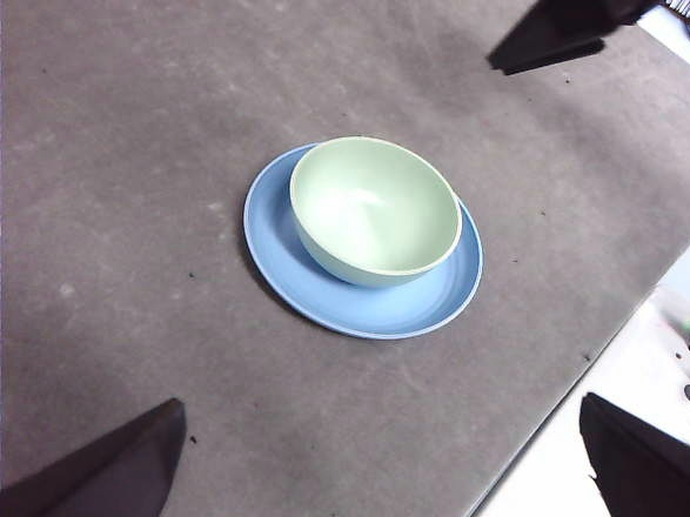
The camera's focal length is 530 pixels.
Operator: Which lateral side of the blue plate seen at (414, 308), as seen in the photo, are the fingertips on?
Robot: left
Operator: Please determine whether the bowl seen at (377, 212) exceeds 69 cm in straight-line distance from the gripper's fingertips.
Robot: no
Operator: For moving the bowl seen at (377, 212) to the blue plate seen at (414, 308), state the direction in the image: up or down.
Robot: down
